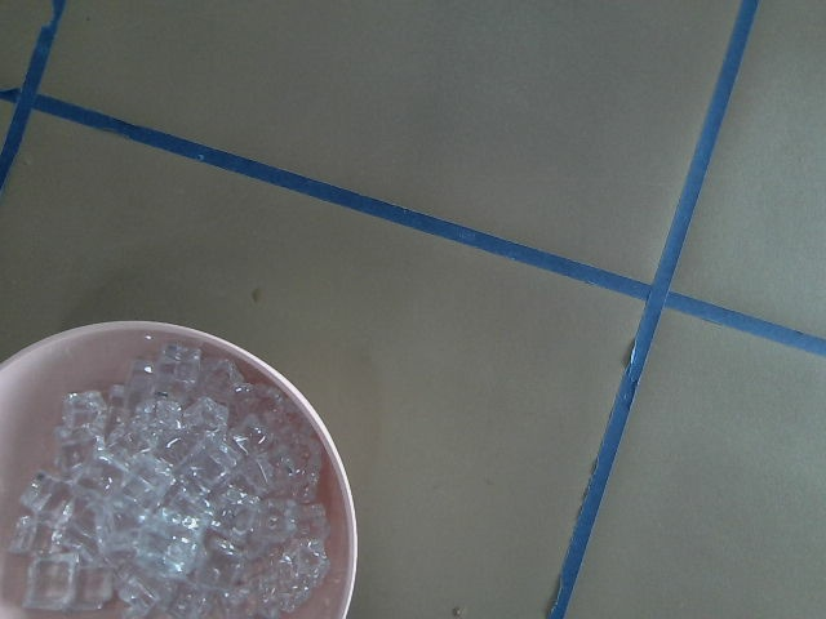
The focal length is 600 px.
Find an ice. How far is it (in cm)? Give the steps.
Position in the image: (49, 586)
Endpoints: (27, 578), (74, 583)
Size in the image = √((74 − 27)² + (583 − 578)²) = 47 px
Actual size ≈ 2.4 cm
Depth = focal length × actual size / size in the image = 600 × 2.4 / 47 = 30.6 cm
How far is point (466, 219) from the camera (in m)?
0.364
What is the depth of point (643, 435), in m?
0.364
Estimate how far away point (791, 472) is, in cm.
36.4
